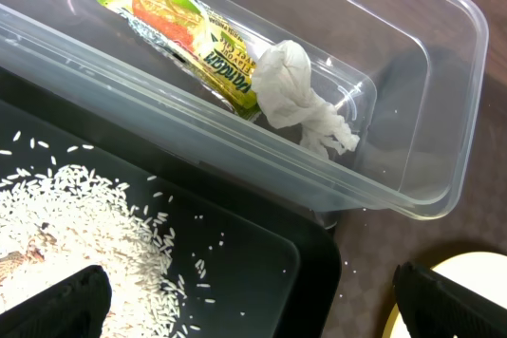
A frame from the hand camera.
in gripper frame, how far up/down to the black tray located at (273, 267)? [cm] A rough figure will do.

8 cm down

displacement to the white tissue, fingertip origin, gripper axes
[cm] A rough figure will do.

3 cm right, then 3 cm up, then 12 cm forward

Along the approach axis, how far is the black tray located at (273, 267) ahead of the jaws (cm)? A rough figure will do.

9 cm

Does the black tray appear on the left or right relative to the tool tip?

right

